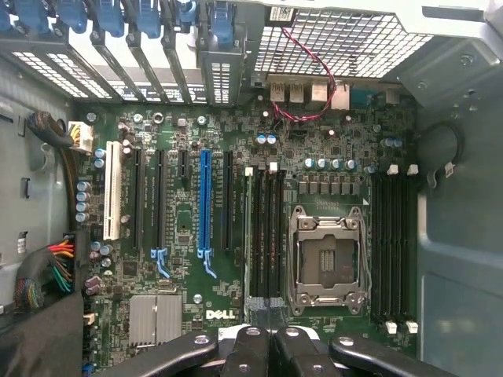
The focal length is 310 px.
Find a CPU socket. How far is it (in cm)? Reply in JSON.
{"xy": [327, 266], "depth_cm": 29.2}
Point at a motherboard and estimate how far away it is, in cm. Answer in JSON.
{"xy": [225, 215], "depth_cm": 28.3}
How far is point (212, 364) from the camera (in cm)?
8.6
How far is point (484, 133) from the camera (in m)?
0.229
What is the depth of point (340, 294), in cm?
29.1
